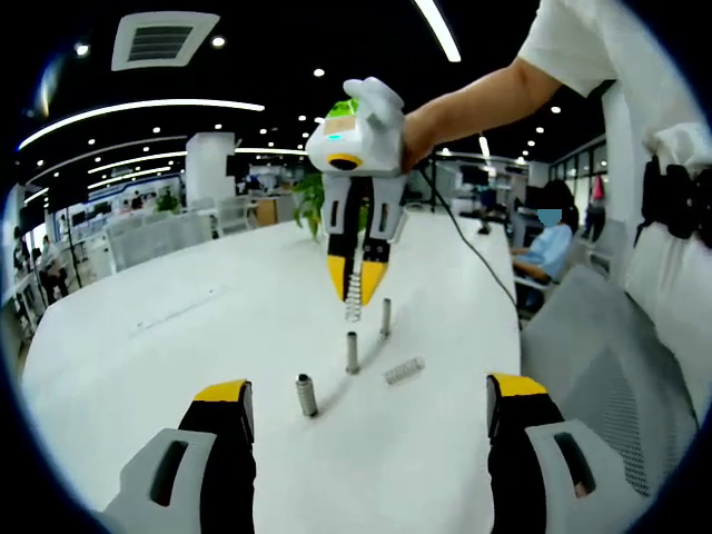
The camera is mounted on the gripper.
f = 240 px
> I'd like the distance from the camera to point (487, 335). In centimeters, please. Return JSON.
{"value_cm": 33.7}
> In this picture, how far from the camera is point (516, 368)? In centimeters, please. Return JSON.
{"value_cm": 25.9}
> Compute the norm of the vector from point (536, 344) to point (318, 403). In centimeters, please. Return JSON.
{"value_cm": 32.2}
